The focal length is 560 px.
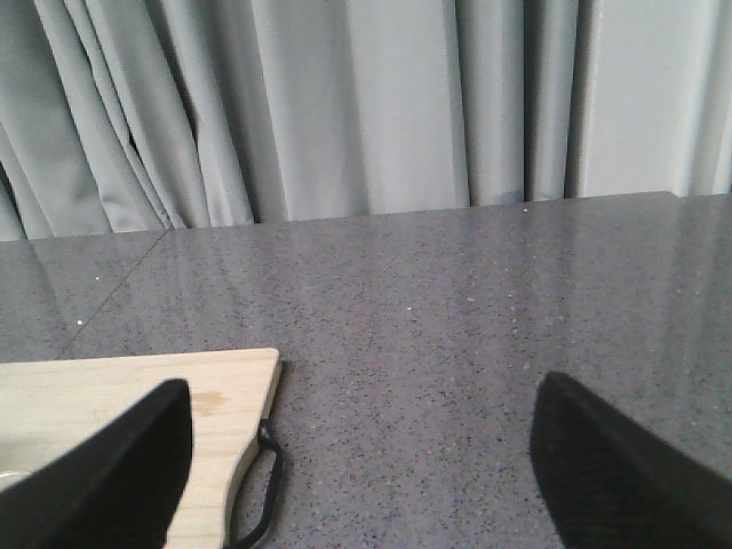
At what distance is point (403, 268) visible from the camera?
61.2 centimetres

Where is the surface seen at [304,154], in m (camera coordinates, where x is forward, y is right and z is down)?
(0.719, -0.084, -0.138)

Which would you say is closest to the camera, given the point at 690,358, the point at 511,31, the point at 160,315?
the point at 690,358

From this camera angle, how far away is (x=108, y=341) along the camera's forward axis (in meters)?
0.539

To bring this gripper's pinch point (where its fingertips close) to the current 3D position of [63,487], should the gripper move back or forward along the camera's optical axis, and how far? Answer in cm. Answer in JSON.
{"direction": "back", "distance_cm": 4.3}

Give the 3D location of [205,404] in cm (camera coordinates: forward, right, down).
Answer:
(41.8, -12.3, 10.5)

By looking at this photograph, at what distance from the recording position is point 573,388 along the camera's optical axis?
0.105 m

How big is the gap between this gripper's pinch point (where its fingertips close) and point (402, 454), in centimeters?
27.7

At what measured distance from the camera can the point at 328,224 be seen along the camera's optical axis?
74.1cm

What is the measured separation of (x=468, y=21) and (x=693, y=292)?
1.242 feet

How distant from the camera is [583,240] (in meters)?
0.628

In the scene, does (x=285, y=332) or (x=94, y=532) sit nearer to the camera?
(x=94, y=532)

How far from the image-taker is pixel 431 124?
0.695m

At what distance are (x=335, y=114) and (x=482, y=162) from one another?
0.651ft

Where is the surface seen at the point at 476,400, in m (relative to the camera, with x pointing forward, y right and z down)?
(0.416, 0.078, 0.102)

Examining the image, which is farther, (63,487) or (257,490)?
(257,490)

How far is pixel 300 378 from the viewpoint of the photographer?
1.508 feet

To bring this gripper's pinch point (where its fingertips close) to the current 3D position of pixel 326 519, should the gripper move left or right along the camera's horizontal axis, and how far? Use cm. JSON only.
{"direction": "left", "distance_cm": 2.7}

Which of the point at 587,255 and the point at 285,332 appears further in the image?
the point at 587,255

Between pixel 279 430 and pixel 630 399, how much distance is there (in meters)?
0.253

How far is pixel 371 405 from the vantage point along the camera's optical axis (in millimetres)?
423

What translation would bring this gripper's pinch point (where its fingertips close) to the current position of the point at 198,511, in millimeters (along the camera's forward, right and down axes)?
(215, -102, 115)

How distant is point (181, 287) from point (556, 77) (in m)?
0.499

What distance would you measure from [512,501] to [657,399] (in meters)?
0.141

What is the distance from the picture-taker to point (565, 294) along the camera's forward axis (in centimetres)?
53.3

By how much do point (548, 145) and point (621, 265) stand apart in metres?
0.209

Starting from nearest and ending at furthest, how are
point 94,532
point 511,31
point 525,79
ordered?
point 94,532 → point 511,31 → point 525,79
